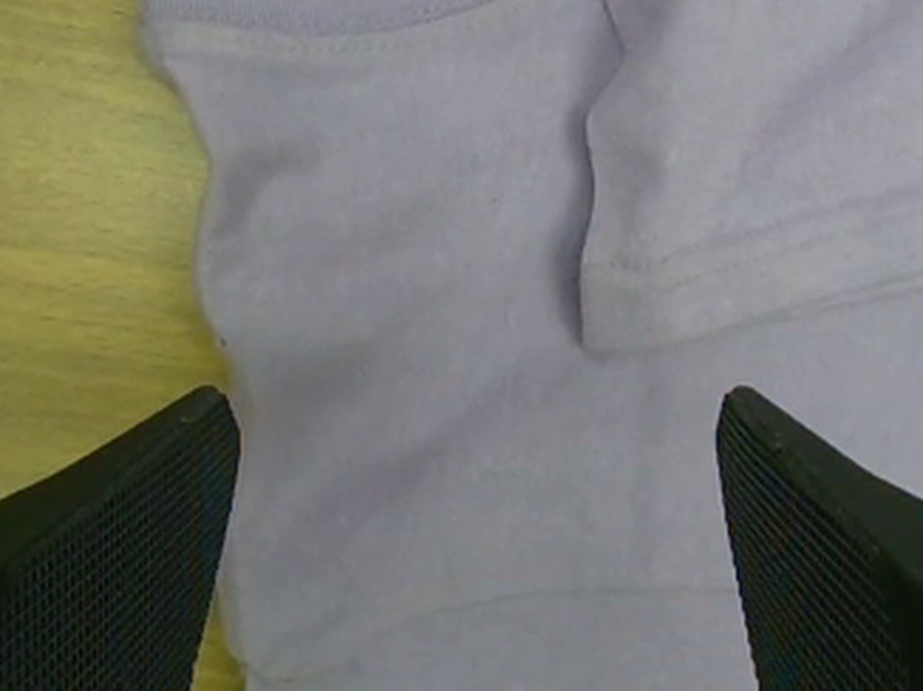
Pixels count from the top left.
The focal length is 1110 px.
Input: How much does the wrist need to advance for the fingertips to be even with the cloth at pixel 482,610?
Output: 1.7 cm.
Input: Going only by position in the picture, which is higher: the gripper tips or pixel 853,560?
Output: The gripper tips.
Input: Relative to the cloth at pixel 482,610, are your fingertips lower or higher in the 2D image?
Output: Higher.
